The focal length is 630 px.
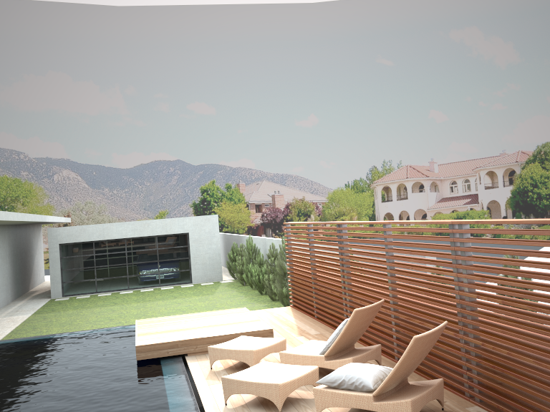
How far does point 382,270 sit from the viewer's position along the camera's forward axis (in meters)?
8.06

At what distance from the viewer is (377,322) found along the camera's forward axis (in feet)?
28.3

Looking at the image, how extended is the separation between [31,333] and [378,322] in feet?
36.9

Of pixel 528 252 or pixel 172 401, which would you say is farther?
pixel 172 401

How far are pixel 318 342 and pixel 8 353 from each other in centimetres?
567

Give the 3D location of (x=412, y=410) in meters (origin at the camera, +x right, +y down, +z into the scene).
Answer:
(1.17, 1.73, 5.46)

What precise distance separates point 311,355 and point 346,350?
0.51m

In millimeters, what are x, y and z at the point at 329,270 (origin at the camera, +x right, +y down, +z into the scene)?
(882, 1052, 10354)

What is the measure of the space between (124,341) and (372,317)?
5.11 meters

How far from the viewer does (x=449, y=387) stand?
260 inches

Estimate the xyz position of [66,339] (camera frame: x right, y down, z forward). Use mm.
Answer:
(-3741, 2398, 11625)

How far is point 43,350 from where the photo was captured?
10.8m

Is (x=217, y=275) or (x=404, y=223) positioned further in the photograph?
(x=217, y=275)

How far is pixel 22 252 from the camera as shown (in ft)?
92.7

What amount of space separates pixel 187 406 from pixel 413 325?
2684 mm

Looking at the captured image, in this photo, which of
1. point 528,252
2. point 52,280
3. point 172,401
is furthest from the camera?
point 52,280

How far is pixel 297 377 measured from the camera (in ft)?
21.5

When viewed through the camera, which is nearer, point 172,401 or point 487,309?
point 487,309

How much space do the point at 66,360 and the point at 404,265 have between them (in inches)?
215

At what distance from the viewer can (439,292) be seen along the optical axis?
682cm

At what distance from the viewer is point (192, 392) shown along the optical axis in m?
7.38

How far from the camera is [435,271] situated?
260 inches

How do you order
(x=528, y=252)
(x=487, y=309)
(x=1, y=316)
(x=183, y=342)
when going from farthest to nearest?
1. (x=1, y=316)
2. (x=183, y=342)
3. (x=487, y=309)
4. (x=528, y=252)
